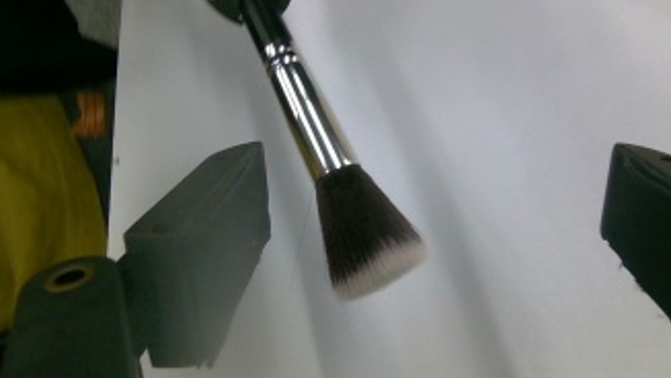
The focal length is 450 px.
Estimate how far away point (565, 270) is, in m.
0.169
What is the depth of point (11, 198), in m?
0.243
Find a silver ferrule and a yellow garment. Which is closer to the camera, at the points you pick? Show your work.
Silver ferrule: pixel (325, 148), depth ≈ 12.2 cm
Yellow garment: pixel (31, 216), depth ≈ 24.1 cm
Comparison: 12.2 < 24.1
Answer: silver ferrule
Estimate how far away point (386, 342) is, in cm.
15.9
